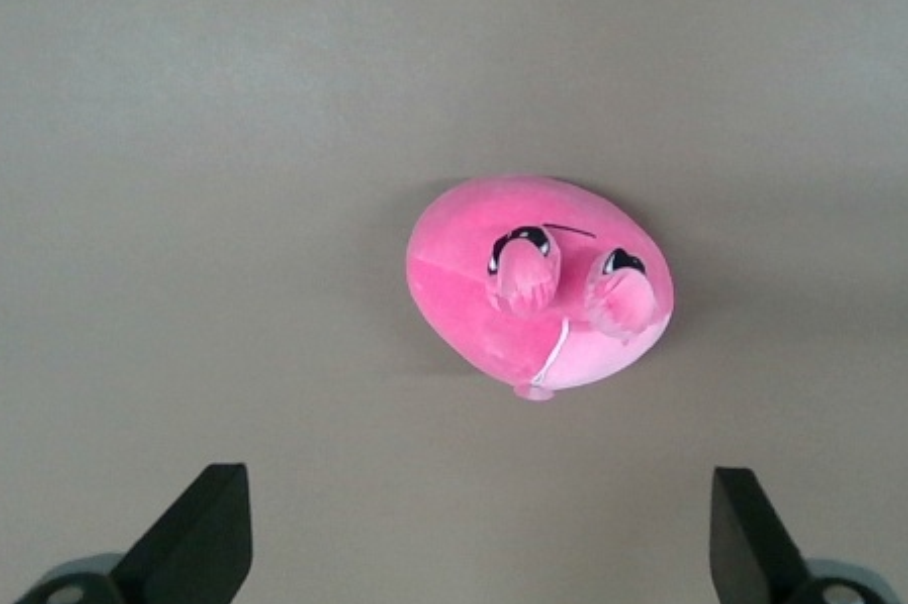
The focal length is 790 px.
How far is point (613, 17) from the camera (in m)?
0.611
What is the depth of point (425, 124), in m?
0.619
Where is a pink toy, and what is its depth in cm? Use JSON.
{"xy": [534, 275], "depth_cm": 46.3}
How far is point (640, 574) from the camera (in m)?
0.672
